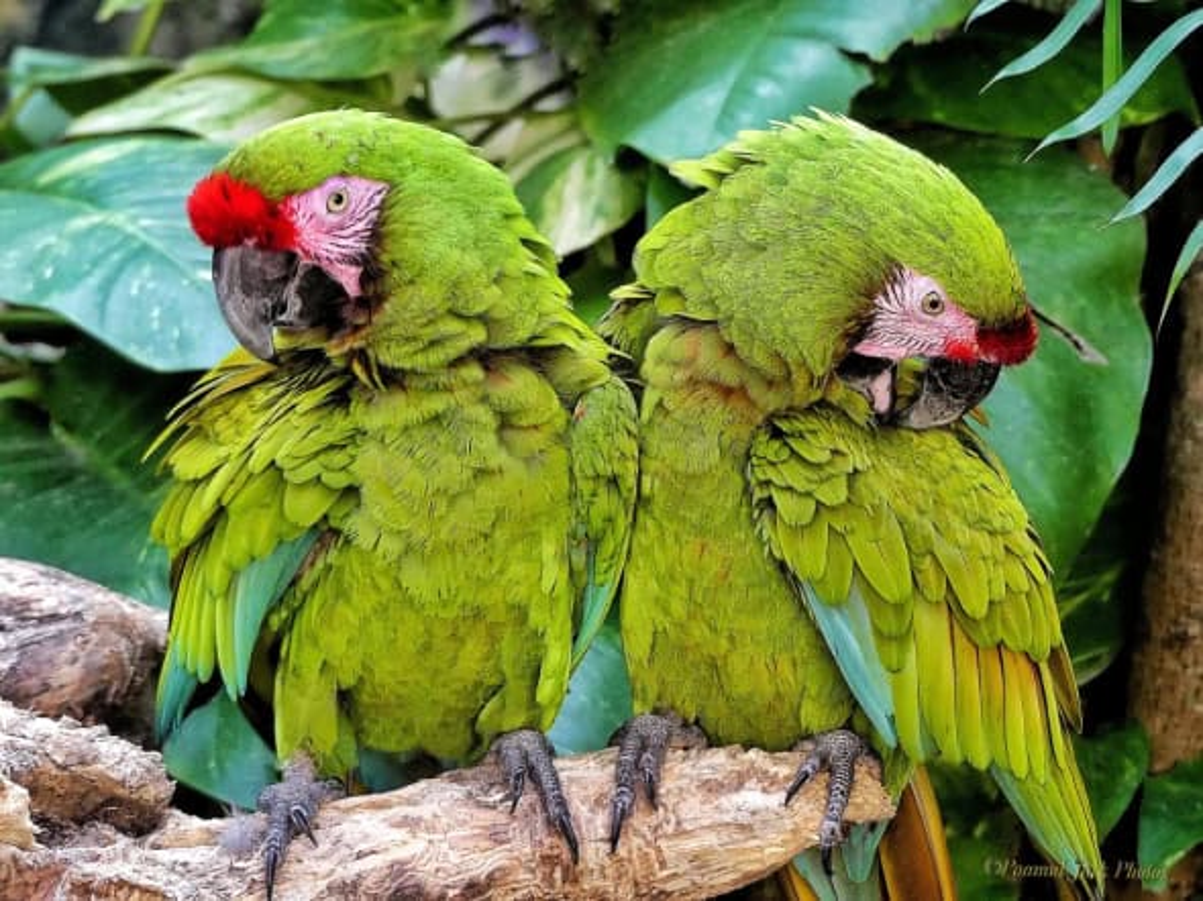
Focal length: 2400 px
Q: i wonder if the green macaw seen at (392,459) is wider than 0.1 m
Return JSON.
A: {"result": true}
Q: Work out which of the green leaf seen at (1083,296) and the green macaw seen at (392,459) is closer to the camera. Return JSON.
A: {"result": "green macaw"}
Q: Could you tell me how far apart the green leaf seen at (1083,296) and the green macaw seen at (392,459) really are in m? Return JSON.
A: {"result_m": 0.469}
